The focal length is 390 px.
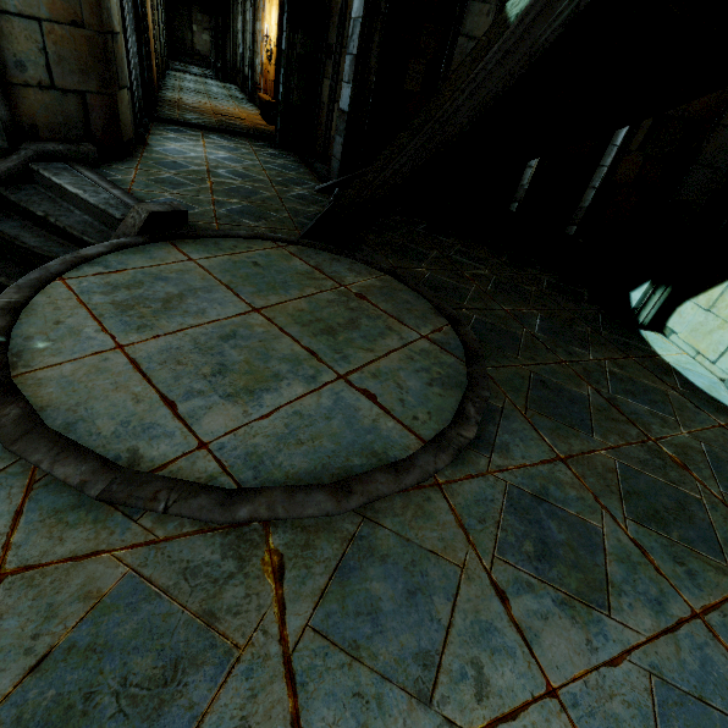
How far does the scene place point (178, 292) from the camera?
3.18m

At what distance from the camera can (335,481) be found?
202 centimetres

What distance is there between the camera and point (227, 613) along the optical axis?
1497mm

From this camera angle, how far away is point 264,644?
4.74ft

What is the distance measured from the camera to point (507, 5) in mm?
2898

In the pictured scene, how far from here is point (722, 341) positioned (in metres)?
3.93

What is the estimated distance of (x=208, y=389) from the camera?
2.40 meters

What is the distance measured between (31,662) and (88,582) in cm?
25

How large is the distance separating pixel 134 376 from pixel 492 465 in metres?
2.21

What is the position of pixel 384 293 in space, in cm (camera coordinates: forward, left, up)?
(393, -21, 71)

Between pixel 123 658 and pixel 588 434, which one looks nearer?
pixel 123 658

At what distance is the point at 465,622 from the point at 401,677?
0.35m

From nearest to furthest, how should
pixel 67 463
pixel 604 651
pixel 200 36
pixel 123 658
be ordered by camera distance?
pixel 123 658
pixel 604 651
pixel 67 463
pixel 200 36

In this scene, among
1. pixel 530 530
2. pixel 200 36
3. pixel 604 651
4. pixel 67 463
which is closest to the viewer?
pixel 604 651

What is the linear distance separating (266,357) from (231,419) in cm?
63

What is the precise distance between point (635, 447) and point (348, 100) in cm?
597

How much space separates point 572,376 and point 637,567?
1.72 metres

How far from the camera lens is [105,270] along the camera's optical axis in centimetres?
323

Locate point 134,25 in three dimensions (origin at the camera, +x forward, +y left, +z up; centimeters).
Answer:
(699, 410, 609)

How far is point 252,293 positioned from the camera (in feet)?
11.2

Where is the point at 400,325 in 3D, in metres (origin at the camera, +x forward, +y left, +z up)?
(3.48, -0.32, 0.35)

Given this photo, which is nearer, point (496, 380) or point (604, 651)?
point (604, 651)

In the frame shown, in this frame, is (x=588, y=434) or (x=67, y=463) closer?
(x=67, y=463)
